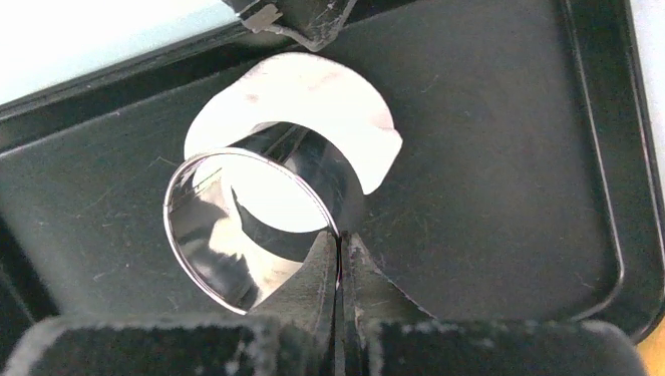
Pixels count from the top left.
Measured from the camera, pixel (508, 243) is 25.1 centimeters away.
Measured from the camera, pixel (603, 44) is 22.2 centimeters away.
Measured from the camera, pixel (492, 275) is 25.3 centimeters away.
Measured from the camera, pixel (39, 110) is 18.2 centimeters away.
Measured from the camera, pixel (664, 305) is 25.1 centimeters away.
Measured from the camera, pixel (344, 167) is 16.6 centimeters away.
